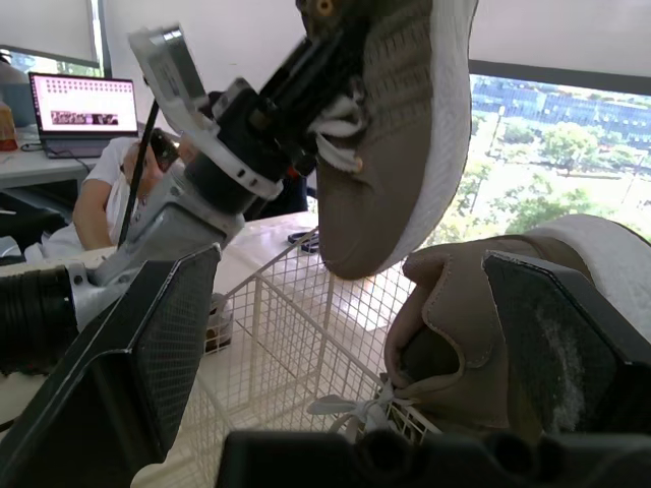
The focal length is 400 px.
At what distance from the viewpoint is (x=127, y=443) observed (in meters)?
0.064

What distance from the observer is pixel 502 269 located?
95 mm

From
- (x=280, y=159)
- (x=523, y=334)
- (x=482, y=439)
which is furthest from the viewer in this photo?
(x=280, y=159)

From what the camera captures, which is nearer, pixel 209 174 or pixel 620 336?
pixel 620 336

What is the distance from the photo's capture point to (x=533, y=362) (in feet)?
0.263

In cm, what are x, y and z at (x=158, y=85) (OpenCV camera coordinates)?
(-8.1, -7.5, 18.7)

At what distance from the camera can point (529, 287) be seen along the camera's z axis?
0.274ft

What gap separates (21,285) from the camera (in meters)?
0.219

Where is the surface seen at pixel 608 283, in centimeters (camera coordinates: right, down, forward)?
(11.3, 1.6, 15.8)

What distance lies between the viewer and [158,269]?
79mm

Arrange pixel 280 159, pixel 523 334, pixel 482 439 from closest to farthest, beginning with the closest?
pixel 482 439 < pixel 523 334 < pixel 280 159

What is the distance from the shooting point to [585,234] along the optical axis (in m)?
0.174

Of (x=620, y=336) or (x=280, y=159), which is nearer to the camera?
(x=620, y=336)

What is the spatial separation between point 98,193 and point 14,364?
0.836m

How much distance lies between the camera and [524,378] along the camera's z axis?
8.3 cm

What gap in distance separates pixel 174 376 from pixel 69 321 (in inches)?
7.60

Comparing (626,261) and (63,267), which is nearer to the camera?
(626,261)

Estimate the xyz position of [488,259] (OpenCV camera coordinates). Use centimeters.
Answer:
(4.2, 0.4, 10.2)

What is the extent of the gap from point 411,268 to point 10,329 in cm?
21.4

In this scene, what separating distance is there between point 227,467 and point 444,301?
0.144 m

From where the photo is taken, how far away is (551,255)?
0.558 feet

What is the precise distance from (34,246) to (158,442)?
112.8cm

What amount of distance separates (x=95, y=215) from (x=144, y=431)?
3.332ft
